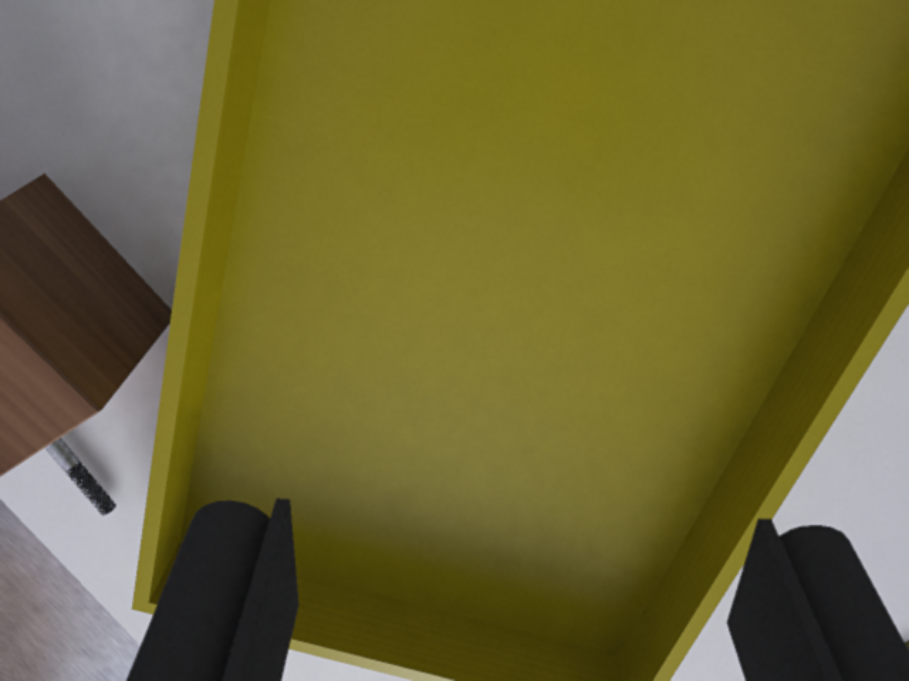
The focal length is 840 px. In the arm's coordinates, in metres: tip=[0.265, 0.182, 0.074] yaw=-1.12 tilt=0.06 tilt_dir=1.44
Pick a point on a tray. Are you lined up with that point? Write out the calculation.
Tray: pixel (526, 309)
Spot straight below the gripper: (518, 273)
Error right in the image ~ 0.003 m
Error up in the image ~ -0.012 m
Image right, in the arm's axes = (cos(yaw), sin(yaw)) = (cos(-1.12), sin(-1.12)) = (0.436, -0.900)
Image up, in the arm's axes = (-sin(yaw), cos(yaw)) = (0.900, 0.436)
Move = error right * image right + error up * image up = 0.003 * (0.436, -0.900) + (-0.012) * (0.900, 0.436) = (-0.009, -0.008) m
Target = tip + move = (0.265, 0.182) + (-0.009, -0.008) = (0.256, 0.174) m
Distance to move = sqrt((-0.009)**2 + (-0.008)**2) = 0.012 m
Lined up (within 0.02 m)? 0.012 < 0.02, so yes
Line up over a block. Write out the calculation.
Block: pixel (63, 319)
Spot straight below the gripper: (518, 273)
Error right in the image ~ -0.113 m
Error up in the image ~ -0.005 m
Image right, in the arm's axes = (cos(yaw), sin(yaw)) = (cos(-1.12), sin(-1.12)) = (0.436, -0.900)
Image up, in the arm's axes = (-sin(yaw), cos(yaw)) = (0.900, 0.436)
Move = error right * image right + error up * image up = -0.113 * (0.436, -0.900) + (-0.005) * (0.900, 0.436) = (-0.054, 0.100) m
Target = tip + move = (0.265, 0.182) + (-0.054, 0.100) = (0.211, 0.282) m
Distance to move = sqrt((-0.054)**2 + 0.100**2) = 0.114 m
Lined up before moving (within 0.02 m)? 0.114 >= 0.02, so no
